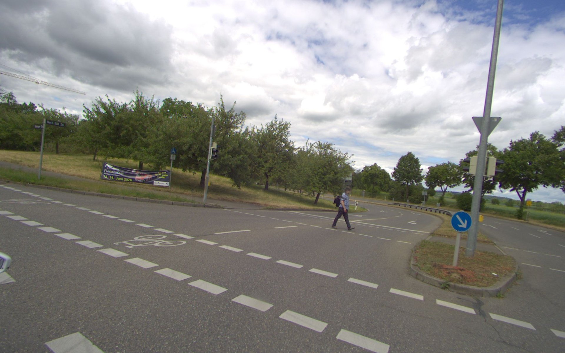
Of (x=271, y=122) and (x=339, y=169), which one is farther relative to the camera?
(x=271, y=122)

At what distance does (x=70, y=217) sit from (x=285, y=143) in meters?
26.9

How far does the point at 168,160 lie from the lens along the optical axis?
64.2 ft

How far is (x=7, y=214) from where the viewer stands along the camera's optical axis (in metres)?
6.71

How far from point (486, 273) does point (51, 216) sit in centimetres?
1010

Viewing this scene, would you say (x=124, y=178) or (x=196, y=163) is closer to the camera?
(x=124, y=178)

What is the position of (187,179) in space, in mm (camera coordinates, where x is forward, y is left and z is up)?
(26602, 8869, 398)

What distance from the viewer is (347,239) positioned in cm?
983

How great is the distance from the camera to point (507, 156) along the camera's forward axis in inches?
1513

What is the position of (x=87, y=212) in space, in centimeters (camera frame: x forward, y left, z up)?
(840, 568, -78)

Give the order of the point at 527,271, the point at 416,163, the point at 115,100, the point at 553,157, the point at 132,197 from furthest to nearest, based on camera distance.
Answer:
the point at 416,163
the point at 553,157
the point at 115,100
the point at 132,197
the point at 527,271

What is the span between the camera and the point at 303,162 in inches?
1042

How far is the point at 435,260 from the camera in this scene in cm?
685

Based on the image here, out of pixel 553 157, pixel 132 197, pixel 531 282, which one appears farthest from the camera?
pixel 553 157

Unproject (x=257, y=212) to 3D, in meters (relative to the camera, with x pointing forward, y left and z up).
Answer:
(15.21, 1.41, -1.44)

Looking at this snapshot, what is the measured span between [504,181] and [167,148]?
46.6m

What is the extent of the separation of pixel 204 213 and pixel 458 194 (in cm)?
5448

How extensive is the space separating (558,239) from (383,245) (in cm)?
1868

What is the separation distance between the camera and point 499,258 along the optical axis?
8.64 metres

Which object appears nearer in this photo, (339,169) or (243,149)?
(243,149)

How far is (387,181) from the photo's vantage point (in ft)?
255

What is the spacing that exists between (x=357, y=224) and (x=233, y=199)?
348 inches

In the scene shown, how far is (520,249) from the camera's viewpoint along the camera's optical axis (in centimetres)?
1258
